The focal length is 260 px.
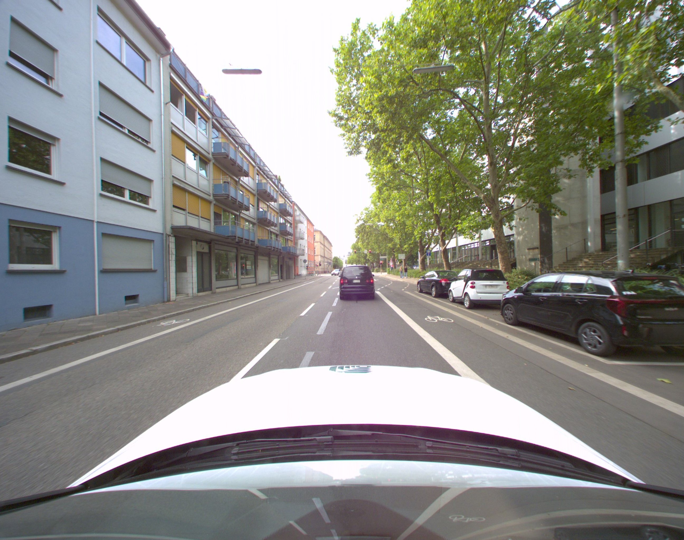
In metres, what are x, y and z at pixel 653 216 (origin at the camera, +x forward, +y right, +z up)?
(18.74, 22.43, 3.73)

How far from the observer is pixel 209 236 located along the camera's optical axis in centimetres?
1564

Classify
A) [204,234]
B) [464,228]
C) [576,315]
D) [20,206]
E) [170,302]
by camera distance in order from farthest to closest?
[464,228] > [204,234] > [170,302] > [20,206] > [576,315]

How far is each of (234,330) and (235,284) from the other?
48.2ft

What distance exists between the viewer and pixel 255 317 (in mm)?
8474

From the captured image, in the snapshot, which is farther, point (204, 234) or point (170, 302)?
point (204, 234)

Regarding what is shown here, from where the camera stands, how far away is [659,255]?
13.5 metres

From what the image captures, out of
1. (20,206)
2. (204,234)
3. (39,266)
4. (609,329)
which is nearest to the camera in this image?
(609,329)

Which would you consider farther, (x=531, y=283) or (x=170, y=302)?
(x=170, y=302)

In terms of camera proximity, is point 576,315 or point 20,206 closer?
point 576,315

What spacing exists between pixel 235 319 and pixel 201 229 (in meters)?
8.25

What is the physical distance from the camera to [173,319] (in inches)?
358

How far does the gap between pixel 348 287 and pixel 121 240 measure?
9.55 m

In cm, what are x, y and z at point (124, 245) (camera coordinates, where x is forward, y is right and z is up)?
(1047, -908, 94)

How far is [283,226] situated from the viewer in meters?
33.2

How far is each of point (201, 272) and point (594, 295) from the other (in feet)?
57.3

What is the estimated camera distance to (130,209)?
10.6 meters

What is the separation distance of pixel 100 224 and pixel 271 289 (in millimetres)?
13022

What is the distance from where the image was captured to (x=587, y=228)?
1888cm

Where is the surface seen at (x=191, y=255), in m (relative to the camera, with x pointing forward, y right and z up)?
(14.68, -8.92, 0.73)

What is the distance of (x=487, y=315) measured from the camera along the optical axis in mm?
8237

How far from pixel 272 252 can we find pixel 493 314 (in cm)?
2591

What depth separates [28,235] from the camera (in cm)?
880
